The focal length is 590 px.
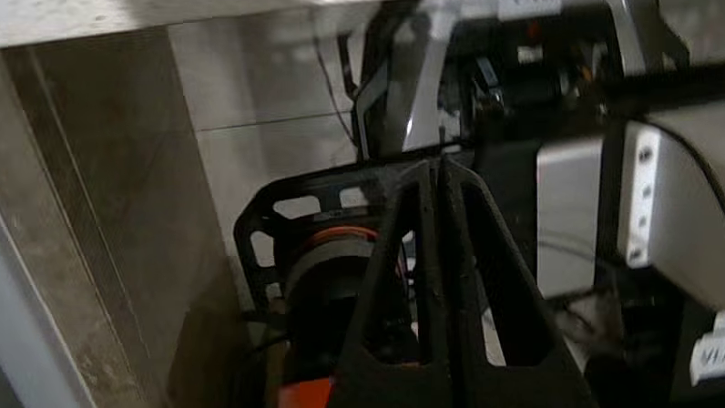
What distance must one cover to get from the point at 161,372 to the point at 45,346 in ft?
0.645

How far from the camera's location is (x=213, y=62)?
3.859 feet

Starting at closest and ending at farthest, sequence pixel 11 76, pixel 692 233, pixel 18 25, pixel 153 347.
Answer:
pixel 18 25, pixel 692 233, pixel 11 76, pixel 153 347

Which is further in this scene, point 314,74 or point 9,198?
point 314,74

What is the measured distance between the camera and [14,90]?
568 mm

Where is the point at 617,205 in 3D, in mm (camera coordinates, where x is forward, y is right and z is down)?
(466, 204, 1)

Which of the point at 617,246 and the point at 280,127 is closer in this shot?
the point at 617,246

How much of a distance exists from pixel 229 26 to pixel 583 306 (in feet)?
2.899

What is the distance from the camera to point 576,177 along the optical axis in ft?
1.439

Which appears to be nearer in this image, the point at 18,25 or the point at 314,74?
the point at 18,25

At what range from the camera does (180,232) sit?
41.49 inches

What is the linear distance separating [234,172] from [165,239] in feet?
1.183

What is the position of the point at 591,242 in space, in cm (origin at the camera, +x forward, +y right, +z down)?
(46.9, 18.5, 3.1)

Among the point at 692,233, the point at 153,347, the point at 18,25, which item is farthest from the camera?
the point at 153,347

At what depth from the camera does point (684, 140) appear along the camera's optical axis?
40.9 cm

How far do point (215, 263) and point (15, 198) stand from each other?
0.652 m

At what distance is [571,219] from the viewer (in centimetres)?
45.6

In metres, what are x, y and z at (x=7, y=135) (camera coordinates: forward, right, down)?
(0.586, -0.345, -0.067)

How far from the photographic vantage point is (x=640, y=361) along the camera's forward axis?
55.0 centimetres

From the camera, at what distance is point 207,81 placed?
46.98 inches

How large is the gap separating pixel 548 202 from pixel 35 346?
1.953ft

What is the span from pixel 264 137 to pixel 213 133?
0.105m

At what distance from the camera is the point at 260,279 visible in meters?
0.473
